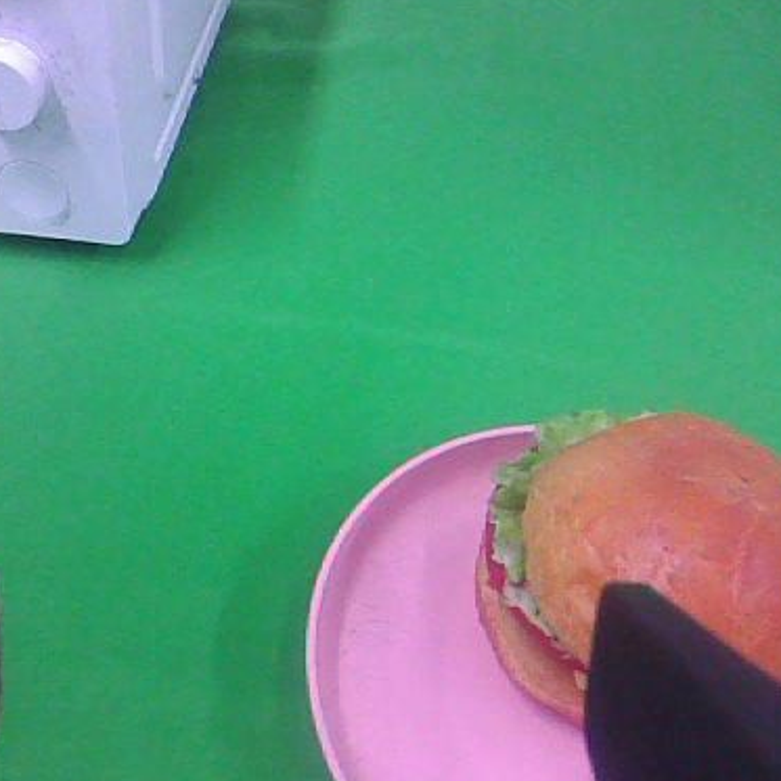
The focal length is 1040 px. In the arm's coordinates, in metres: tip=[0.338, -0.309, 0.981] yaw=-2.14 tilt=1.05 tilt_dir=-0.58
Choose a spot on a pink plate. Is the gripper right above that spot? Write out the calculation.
Pink plate: at (411, 698)
Going straight down, the gripper lands: below the image
Offset right in the image ≈ 0.051 m
Offset up in the image ≈ 0.092 m
Image right, in the arm's axes = (cos(yaw), sin(yaw)) = (cos(-2.14), sin(-2.14)) = (-0.539, -0.842)
Image up, in the arm's axes = (-sin(yaw), cos(yaw)) = (0.842, -0.539)
Move = offset right × image right + offset up × image up = 0.051 × (-0.539, -0.842) + 0.092 × (0.842, -0.539) = (0.050, -0.093) m
Target = tip + move = (0.338, -0.309) + (0.050, -0.093) = (0.388, -0.402) m
Distance to move = √(0.050² + (-0.093)²) = 0.106 m
Lined up (within 0.02 m)? 0.106 ≥ 0.02, so no
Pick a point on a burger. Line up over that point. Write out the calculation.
Burger: at (664, 555)
Going straight down, the gripper lands: below the image
Offset right in the image ≈ 0.113 m
Offset up in the image ≈ 0.100 m
Image right, in the arm's axes = (cos(yaw), sin(yaw)) = (cos(-2.14), sin(-2.14)) = (-0.539, -0.842)
Image up, in the arm's axes = (-sin(yaw), cos(yaw)) = (0.842, -0.539)
Move = offset right × image right + offset up × image up = 0.113 × (-0.539, -0.842) + 0.100 × (0.842, -0.539) = (0.023, -0.149) m
Target = tip + move = (0.338, -0.309) + (0.023, -0.149) = (0.361, -0.458) m
Distance to move = √(0.023² + (-0.149)²) = 0.151 m
Lined up before the move (within 0.02 m)? 0.151 ≥ 0.02, so no
